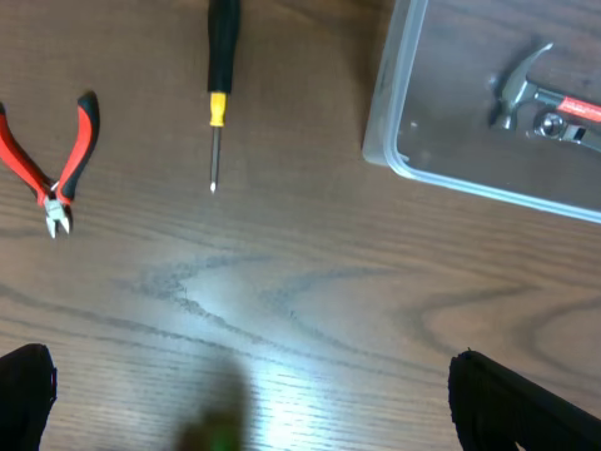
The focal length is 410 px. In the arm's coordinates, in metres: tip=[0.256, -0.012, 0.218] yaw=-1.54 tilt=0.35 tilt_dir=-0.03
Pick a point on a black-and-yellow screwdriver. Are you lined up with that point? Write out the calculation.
Black-and-yellow screwdriver: pixel (215, 93)
Where the gripper would land: (246, 238)
Offset right in the image ≈ -0.024 m
Offset up in the image ≈ 0.109 m
Image right, in the arm's axes = (cos(yaw), sin(yaw)) = (cos(-1.54), sin(-1.54)) = (0.031, -1.000)
Image up, in the arm's axes = (-sin(yaw), cos(yaw)) = (1.000, 0.031)
Move = offset right * image right + offset up * image up = -0.024 * (0.031, -1.000) + 0.109 * (1.000, 0.031) = (0.108, 0.027) m
New position = tip + move = (0.256, -0.012) + (0.108, 0.027) = (0.364, 0.015) m
Distance to move = sqrt(0.108^2 + 0.027^2) = 0.111 m
Lined up (within 0.02 m)? 0.111 >= 0.02, so no
